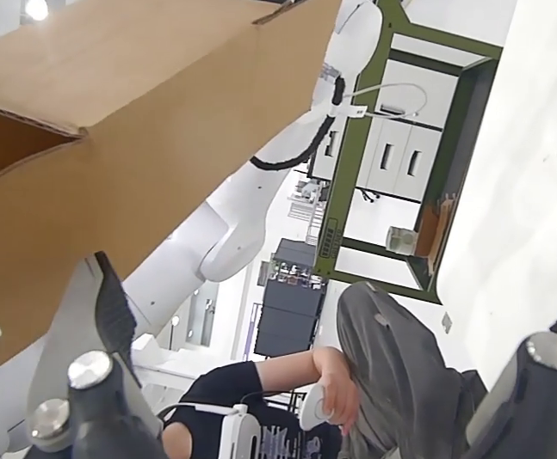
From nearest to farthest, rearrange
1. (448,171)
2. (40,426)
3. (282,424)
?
(40,426)
(282,424)
(448,171)

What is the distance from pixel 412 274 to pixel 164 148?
1041mm

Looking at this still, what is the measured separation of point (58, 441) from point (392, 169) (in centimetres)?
176.0

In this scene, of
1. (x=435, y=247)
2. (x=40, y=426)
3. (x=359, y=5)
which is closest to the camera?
(x=40, y=426)

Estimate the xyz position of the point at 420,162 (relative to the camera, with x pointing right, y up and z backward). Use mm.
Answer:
(590, 284, -1702)

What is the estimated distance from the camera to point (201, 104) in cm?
16.1

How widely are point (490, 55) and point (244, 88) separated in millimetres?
893

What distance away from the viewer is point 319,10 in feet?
0.687

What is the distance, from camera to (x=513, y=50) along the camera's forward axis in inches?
19.04

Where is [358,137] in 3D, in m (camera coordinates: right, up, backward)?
(0.172, 0.207, -0.923)

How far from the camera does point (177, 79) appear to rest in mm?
145

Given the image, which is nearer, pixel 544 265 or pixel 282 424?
pixel 544 265

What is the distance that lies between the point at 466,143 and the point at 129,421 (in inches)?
47.21

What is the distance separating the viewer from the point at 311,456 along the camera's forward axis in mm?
756

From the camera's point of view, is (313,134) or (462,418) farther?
(462,418)

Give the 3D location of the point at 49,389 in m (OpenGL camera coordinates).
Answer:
(-0.046, -0.032, -0.086)

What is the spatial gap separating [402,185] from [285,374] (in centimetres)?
116.9

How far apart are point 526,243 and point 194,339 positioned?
5.582m

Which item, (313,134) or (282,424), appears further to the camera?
(282,424)

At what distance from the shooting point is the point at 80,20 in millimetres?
178

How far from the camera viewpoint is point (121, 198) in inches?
5.80

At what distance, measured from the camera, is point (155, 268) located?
1.683 ft

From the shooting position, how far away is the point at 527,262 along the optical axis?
37.4cm
